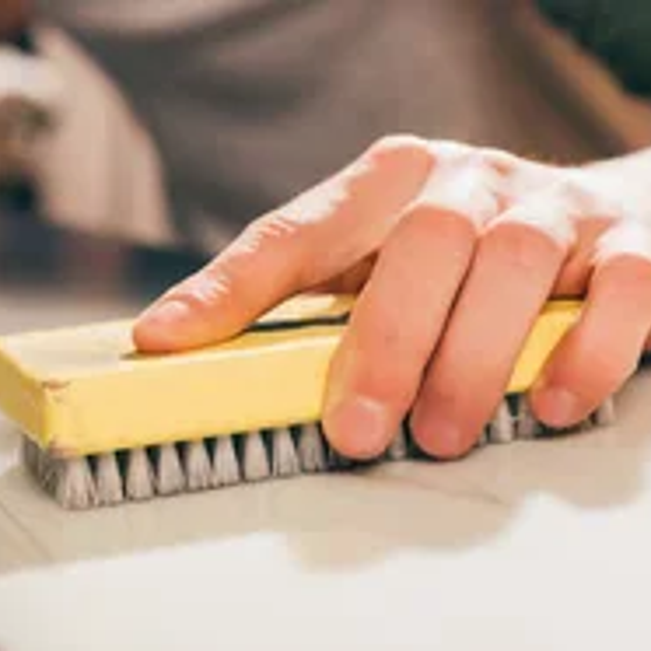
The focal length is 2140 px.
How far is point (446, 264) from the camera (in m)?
0.53
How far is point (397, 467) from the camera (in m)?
0.53
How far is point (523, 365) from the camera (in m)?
0.54
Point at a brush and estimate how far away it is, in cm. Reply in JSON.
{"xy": [208, 400], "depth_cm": 50.1}
